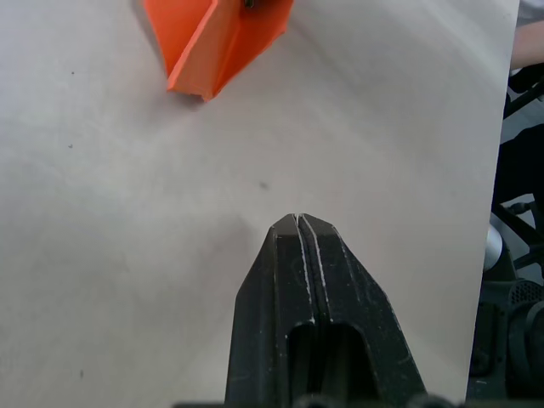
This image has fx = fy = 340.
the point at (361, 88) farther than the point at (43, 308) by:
3.9 inches
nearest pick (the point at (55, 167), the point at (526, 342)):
The point at (55, 167)
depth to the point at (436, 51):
9.9 inches
